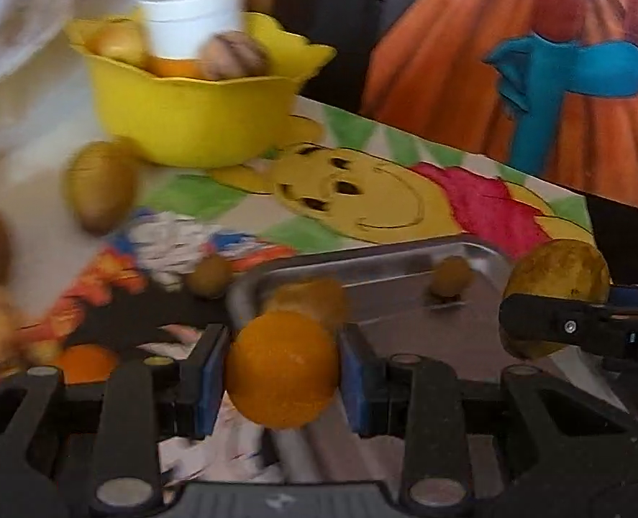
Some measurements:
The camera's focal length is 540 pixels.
Input: Please estimate how far pixel (385,213) lies from the metal tray @ (393,278). Measure in centimeters.
Output: 9.2
Input: please estimate depth for the yellow bowl @ (198,120)
Measure in centimeters.
Output: 36.0
